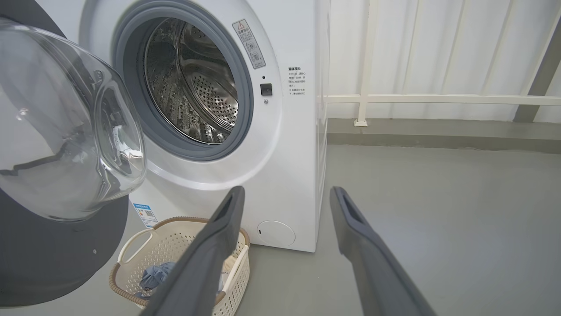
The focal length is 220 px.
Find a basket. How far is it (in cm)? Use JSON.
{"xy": [135, 239], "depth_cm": 51.0}
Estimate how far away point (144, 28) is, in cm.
42.4
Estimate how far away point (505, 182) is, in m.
0.76
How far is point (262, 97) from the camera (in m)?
0.41
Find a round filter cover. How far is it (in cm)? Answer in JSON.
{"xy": [275, 232], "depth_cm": 56.8}
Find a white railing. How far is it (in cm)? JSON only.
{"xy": [438, 98], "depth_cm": 101.7}
